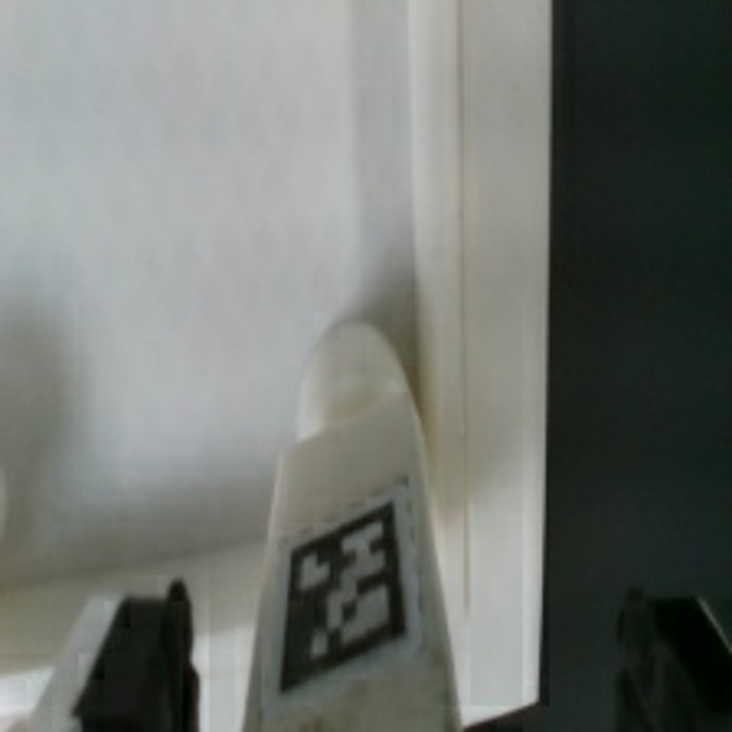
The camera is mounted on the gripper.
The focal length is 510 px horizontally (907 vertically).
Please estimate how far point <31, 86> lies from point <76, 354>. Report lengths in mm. About 40 millimeters, straight-line.
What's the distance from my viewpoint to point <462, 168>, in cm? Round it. It's 12 centimeters away.
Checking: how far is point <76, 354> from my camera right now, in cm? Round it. About 14 centimeters.
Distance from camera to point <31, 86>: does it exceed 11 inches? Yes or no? No
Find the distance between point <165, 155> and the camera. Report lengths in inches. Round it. 5 inches from the camera.
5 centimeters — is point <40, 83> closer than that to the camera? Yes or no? No
